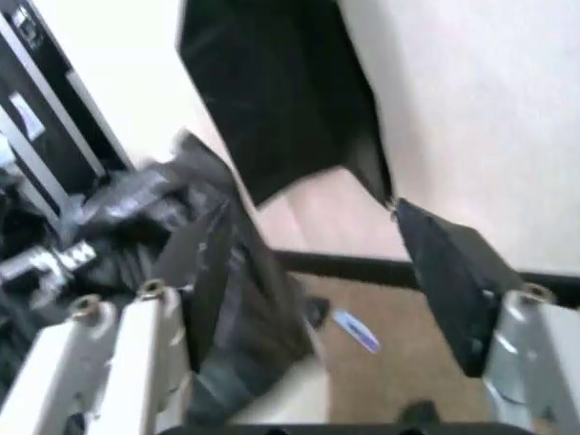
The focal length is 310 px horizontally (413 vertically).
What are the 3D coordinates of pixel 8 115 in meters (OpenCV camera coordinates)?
(-0.939, -0.253, 0.994)

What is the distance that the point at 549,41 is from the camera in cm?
30.9

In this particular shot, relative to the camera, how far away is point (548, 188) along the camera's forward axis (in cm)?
37.8

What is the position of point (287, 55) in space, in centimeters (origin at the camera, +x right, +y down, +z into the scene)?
(-0.5, -17.3, 44.3)

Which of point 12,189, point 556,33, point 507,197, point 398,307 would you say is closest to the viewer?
point 556,33

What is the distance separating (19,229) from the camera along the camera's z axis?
101.9 cm

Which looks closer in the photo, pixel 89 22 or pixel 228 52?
pixel 228 52

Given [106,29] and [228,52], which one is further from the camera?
[106,29]

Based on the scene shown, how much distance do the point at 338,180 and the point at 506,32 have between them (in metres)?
0.281

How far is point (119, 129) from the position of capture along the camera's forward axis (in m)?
0.794

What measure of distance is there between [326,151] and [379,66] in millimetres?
138

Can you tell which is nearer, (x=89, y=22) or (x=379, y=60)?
(x=379, y=60)

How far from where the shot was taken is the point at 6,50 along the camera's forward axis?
0.971 metres

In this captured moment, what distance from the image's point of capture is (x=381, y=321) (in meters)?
0.582

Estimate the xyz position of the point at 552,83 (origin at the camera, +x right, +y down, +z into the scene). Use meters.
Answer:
(0.271, -0.104, 0.325)

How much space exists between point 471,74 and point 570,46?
82mm

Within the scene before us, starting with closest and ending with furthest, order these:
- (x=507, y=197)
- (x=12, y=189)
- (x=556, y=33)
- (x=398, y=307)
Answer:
(x=556, y=33) < (x=507, y=197) < (x=398, y=307) < (x=12, y=189)

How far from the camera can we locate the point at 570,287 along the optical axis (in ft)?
1.412

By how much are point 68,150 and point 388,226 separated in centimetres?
115.0

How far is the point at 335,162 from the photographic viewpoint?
522 mm

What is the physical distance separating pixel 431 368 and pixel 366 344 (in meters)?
0.113

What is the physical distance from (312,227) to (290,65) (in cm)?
27.0

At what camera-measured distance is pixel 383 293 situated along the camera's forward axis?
0.609m
